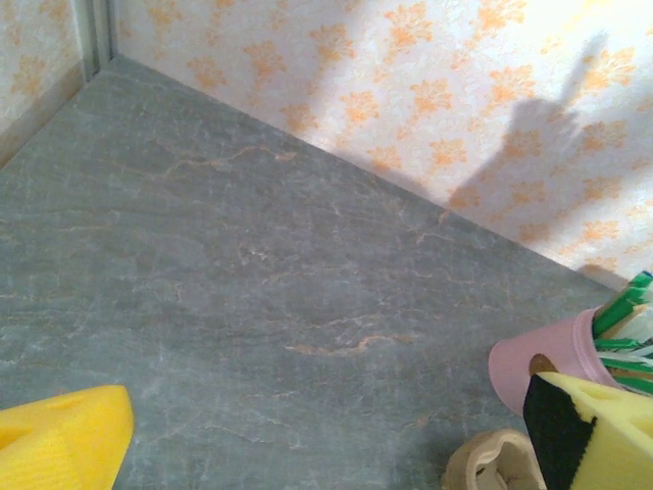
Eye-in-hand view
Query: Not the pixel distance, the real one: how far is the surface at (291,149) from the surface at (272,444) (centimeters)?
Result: ~39.8 cm
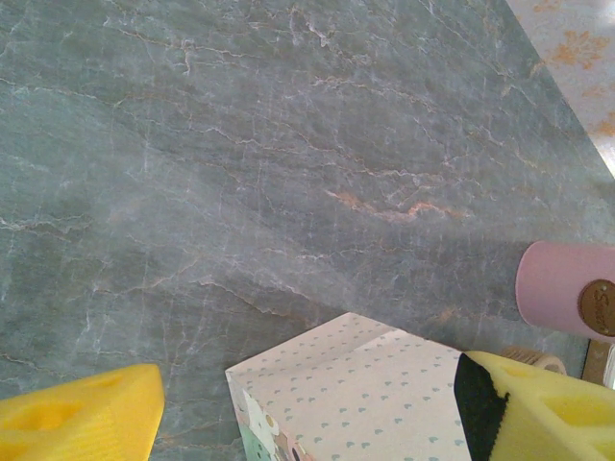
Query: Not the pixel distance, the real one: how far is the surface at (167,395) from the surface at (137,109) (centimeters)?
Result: ~17.5 cm
